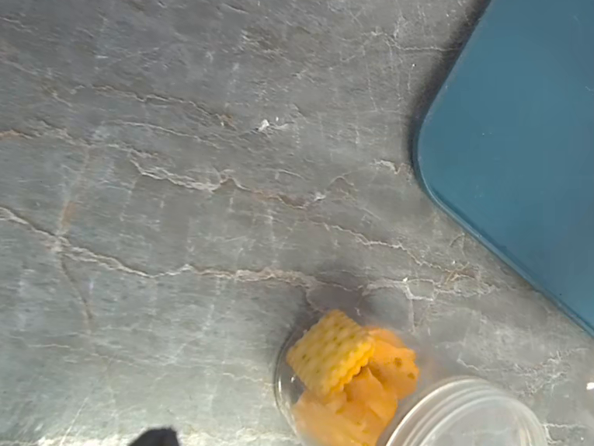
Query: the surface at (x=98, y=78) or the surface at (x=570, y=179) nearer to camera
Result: the surface at (x=98, y=78)
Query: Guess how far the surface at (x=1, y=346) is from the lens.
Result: around 9.5 in
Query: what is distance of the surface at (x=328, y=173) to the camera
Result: around 10.8 in
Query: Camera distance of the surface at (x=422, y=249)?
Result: around 11.5 in
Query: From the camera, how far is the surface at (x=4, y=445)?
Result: around 9.6 in
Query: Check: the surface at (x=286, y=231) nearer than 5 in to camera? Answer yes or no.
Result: no
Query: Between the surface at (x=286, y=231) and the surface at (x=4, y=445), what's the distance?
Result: around 5.1 in
